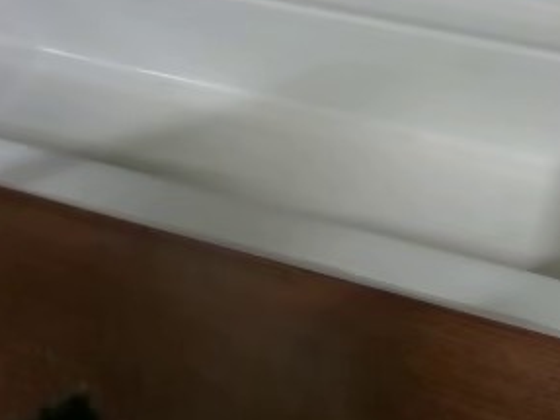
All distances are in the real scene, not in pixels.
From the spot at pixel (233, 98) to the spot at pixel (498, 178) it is 4.8 in.
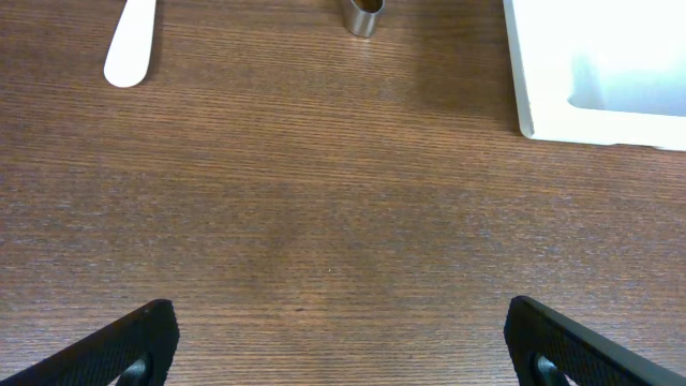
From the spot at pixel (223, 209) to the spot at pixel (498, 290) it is 5.7 in.
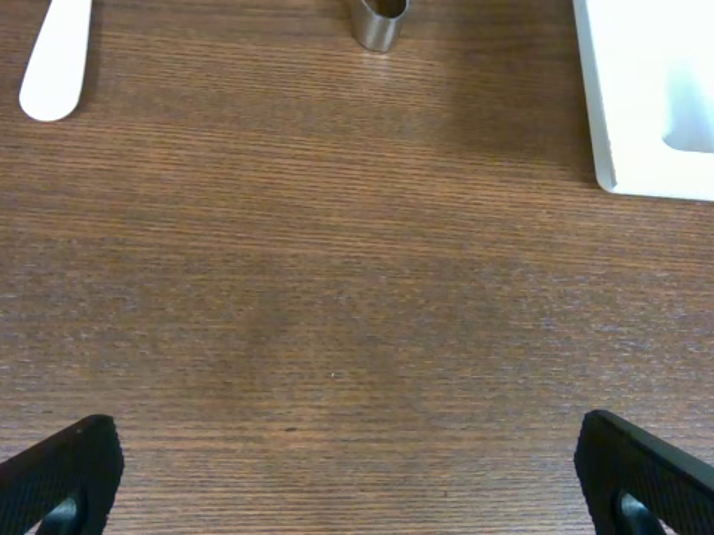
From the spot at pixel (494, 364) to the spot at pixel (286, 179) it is 4.2 in.
